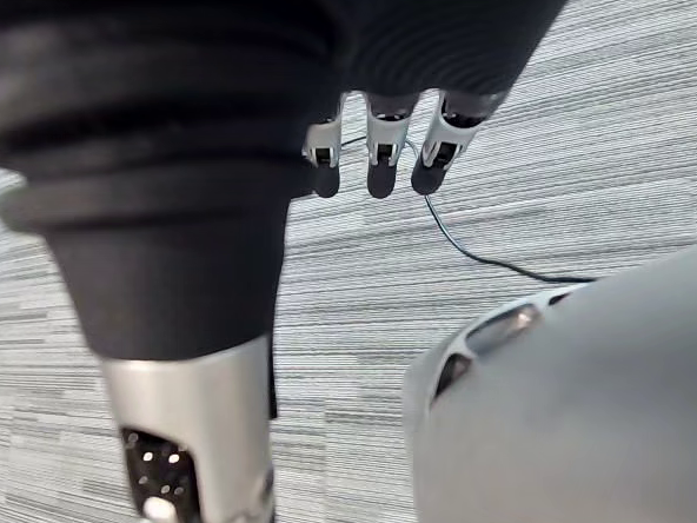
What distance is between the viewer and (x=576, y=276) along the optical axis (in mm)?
579

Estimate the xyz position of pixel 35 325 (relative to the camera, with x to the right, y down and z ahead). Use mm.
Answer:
(-915, 187, 975)

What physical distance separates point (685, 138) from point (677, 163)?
0.143ft

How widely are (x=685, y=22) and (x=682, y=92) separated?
0.138 metres

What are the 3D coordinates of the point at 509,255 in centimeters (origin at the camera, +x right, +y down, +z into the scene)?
(27.2, -1.0, 61.9)

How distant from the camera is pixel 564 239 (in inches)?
23.53

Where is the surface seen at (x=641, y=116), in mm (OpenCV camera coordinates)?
(477, -237, 609)

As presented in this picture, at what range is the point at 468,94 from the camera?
0.095 metres

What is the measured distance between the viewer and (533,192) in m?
0.632

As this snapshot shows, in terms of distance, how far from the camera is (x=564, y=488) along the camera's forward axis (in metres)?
0.117

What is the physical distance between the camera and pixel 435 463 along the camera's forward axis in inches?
4.60

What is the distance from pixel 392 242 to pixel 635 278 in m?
0.581

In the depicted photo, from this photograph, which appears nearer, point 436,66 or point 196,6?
point 196,6

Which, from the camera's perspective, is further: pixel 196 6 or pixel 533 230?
pixel 533 230

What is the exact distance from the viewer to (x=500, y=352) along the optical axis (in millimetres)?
115

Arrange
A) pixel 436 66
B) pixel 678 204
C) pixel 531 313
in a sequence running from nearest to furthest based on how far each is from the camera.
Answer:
1. pixel 436 66
2. pixel 531 313
3. pixel 678 204

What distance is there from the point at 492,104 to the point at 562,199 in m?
0.596

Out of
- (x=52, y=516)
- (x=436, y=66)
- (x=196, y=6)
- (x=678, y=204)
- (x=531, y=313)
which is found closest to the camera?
(x=196, y=6)

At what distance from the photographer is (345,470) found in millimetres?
614

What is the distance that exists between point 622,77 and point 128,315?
0.830 metres

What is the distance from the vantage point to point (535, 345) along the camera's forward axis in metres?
0.109

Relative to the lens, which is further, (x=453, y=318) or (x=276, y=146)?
(x=453, y=318)

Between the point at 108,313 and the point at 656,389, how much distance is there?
0.150 metres
